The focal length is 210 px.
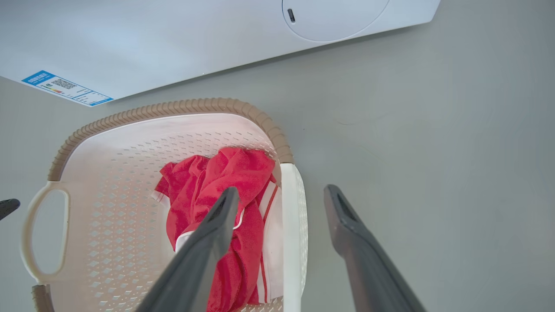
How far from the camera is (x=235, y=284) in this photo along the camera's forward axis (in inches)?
9.08

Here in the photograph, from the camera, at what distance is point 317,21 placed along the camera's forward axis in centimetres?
26.3

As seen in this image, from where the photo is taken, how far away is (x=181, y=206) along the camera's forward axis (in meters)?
0.295

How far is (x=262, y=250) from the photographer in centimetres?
24.5

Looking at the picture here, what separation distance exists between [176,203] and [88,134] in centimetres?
12.8

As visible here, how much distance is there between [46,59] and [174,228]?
29.0 cm

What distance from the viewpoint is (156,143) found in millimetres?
253

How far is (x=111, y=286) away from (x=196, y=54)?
1.114 ft

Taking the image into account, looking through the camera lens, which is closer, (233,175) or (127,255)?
(233,175)

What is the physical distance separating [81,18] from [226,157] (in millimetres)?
223

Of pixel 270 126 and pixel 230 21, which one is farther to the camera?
pixel 230 21

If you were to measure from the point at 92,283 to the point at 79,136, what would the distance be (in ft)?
0.609

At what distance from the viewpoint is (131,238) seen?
31.5 centimetres

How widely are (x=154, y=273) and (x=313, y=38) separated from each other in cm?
41.4

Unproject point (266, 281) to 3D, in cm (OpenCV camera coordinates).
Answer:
(-1.4, 12.5, 24.5)

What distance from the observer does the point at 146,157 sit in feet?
0.927

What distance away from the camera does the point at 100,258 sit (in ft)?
0.911

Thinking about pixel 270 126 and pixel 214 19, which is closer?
pixel 270 126

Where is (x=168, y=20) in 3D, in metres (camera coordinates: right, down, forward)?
(-0.128, -0.178, 0.245)

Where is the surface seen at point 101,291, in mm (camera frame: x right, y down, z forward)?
(-228, 155, 267)

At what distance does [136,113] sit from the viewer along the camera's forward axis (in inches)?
7.89
